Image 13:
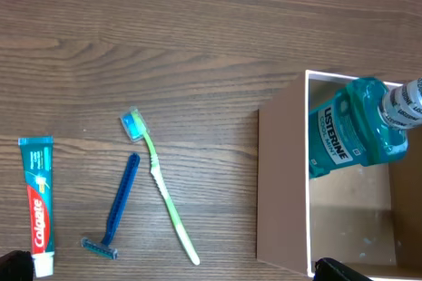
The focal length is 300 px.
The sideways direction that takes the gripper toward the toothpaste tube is left.
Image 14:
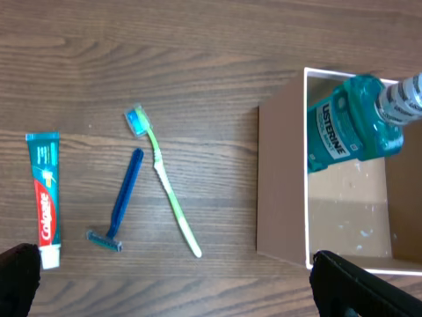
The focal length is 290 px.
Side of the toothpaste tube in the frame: left.
